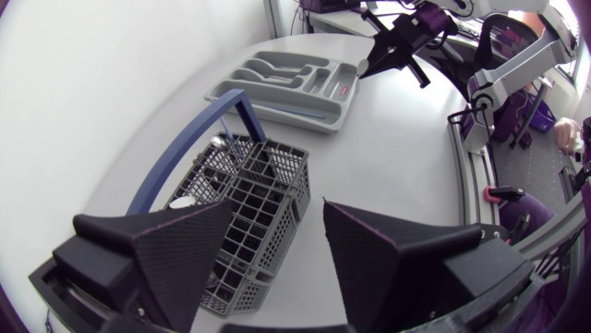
Question: what depth is point x=207, y=178 at
(in centimeters) Roughly is fine.
Answer: ~26 centimeters

Question: Ranking point x=288, y=123 and the basket at x=245, y=198 by distance from the camera, which comes out farther?
Answer: point x=288, y=123

Question: What's the range from the camera to point x=419, y=34 (centimeters)? Roughly is fine.
Answer: ~24 centimeters

